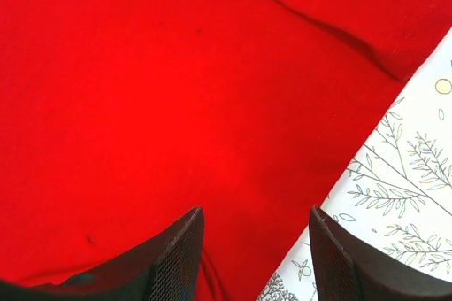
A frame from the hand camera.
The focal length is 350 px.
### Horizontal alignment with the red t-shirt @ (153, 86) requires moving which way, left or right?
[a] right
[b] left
b

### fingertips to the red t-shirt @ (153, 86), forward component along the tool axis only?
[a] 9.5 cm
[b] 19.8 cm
a

